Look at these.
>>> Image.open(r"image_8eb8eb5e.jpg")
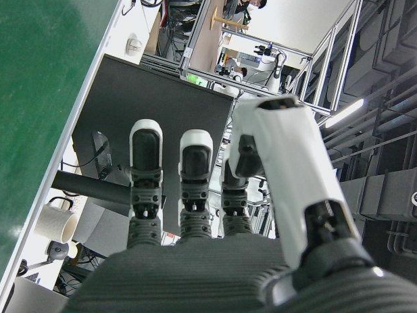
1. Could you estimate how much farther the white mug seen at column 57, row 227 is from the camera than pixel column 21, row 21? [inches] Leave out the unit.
24.7
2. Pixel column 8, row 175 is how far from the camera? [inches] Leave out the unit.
8.1
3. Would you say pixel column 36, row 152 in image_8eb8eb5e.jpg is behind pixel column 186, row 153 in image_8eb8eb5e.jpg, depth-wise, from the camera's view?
Yep.
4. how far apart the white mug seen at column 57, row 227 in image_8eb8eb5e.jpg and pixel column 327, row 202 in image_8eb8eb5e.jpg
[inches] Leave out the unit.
33.4
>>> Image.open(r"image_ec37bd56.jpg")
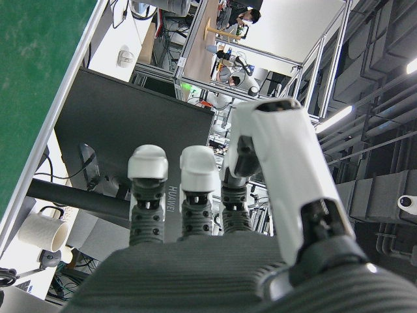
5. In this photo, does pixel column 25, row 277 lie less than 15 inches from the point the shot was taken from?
Nope.
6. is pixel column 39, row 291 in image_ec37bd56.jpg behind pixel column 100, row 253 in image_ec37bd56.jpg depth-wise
Nope.
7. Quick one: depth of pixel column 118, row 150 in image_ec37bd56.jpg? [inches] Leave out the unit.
23.8
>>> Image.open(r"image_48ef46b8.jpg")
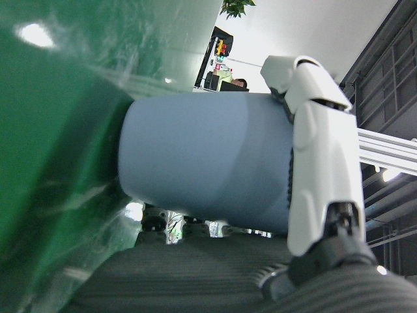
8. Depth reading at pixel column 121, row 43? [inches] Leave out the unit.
5.3
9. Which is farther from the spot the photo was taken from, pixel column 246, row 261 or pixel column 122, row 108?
pixel column 122, row 108
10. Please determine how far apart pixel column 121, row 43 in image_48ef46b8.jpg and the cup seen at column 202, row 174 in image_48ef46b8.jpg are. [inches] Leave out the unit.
2.8
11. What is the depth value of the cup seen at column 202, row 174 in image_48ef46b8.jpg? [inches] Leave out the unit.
6.0
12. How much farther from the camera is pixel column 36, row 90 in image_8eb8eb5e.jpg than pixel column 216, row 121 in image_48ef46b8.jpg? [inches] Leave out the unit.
2.1
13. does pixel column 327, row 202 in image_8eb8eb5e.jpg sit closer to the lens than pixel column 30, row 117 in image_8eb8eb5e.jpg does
Yep.
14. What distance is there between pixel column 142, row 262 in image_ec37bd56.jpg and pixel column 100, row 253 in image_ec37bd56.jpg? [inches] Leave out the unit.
67.1
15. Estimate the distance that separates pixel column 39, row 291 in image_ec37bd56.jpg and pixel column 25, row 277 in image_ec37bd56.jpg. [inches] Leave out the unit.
6.7
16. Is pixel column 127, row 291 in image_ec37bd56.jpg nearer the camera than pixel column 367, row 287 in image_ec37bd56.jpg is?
Nope.
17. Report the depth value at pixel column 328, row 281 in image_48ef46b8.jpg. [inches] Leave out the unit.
3.0
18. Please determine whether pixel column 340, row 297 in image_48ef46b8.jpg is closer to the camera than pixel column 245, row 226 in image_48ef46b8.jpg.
Yep.
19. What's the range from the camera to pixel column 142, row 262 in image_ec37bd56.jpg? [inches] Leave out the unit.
3.9
